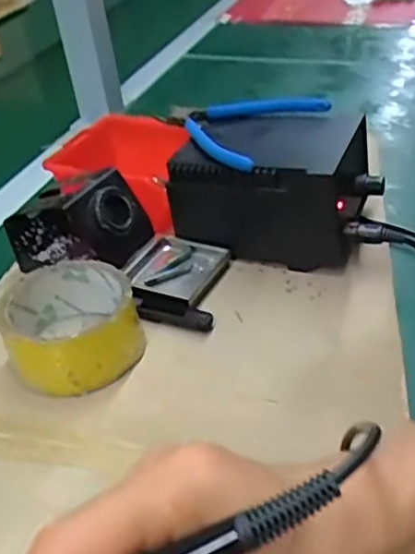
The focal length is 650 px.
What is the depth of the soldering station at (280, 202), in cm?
53.6
